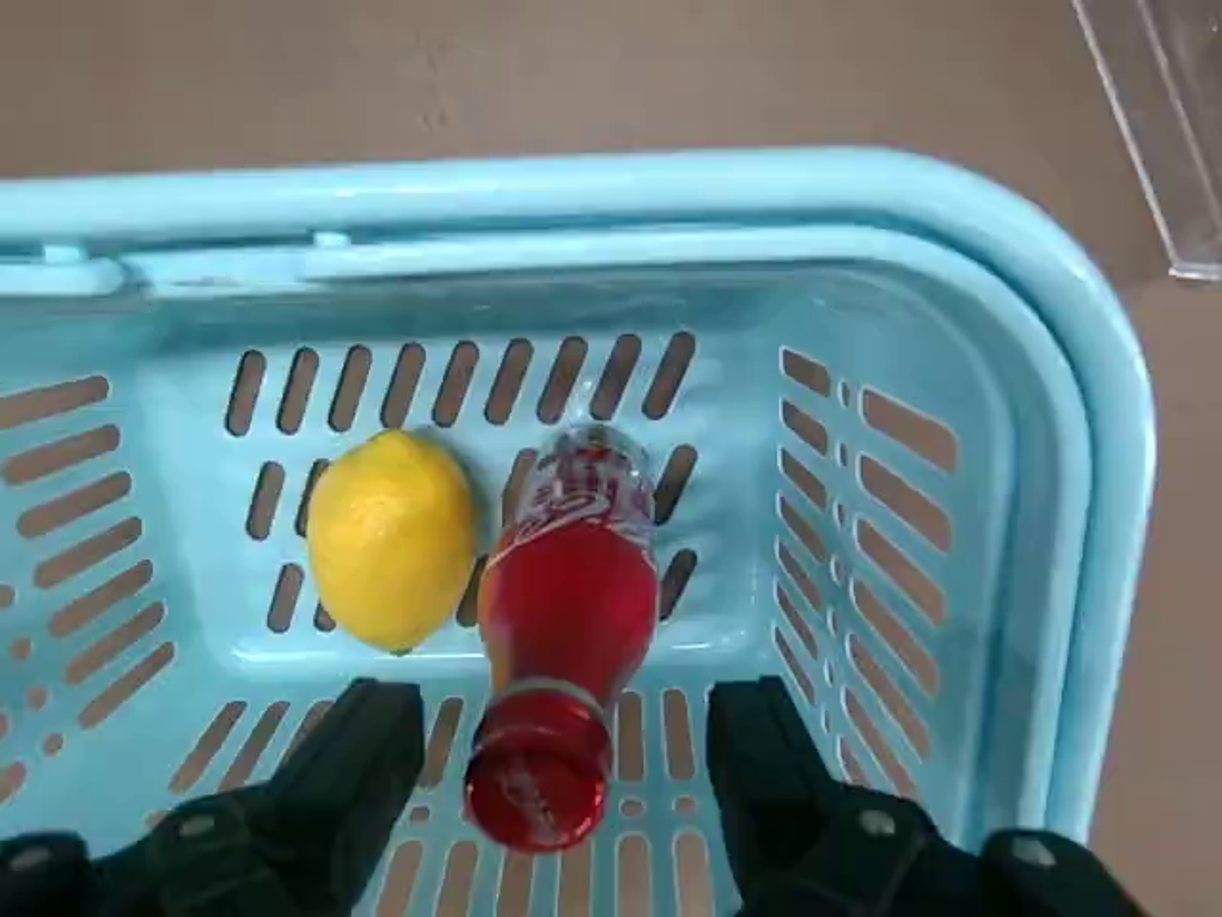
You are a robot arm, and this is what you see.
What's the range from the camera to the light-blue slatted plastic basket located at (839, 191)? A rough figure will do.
11 centimeters or so.
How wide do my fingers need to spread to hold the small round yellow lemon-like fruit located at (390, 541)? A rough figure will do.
Somewhere near 6 centimeters.
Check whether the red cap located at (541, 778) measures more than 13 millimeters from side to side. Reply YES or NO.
YES
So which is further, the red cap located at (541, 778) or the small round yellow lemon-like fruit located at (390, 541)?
It's the small round yellow lemon-like fruit.
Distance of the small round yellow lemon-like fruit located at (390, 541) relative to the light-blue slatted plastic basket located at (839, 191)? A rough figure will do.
Roughly 20 centimeters in a straight line.
